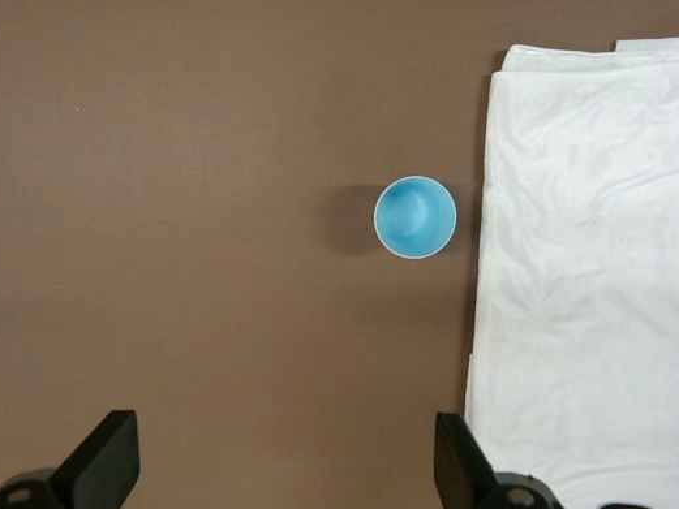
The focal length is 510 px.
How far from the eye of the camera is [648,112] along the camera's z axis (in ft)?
1.769

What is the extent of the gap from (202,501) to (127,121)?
1.485 feet

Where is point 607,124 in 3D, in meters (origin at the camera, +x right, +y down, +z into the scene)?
(0.282, -0.137, 0.540)

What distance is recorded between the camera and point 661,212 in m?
0.554

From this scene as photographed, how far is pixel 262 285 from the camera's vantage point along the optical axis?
56.4 centimetres

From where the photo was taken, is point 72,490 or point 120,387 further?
point 120,387

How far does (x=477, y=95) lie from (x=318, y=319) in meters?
0.297

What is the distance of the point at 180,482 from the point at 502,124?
0.551m

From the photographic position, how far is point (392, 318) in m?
0.572

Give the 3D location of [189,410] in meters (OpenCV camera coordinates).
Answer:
(-0.176, 0.183, 0.583)

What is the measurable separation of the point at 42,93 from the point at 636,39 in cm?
63.2

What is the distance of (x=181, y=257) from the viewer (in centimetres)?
55.7

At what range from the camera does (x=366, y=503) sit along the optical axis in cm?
60.5

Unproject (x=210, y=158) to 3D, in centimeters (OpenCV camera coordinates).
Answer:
(-14.0, -10.5, 54.3)

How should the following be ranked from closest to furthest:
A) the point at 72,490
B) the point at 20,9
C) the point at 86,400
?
the point at 72,490 < the point at 20,9 < the point at 86,400

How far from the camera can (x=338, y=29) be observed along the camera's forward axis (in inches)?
20.79

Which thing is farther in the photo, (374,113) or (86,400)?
(86,400)

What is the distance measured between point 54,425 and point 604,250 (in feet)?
2.167

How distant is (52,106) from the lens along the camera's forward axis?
531 millimetres

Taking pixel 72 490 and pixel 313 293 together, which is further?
pixel 313 293

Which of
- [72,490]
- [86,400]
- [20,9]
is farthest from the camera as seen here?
[86,400]

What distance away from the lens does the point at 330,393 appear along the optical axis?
0.584 metres

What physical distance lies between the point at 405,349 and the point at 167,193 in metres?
0.319
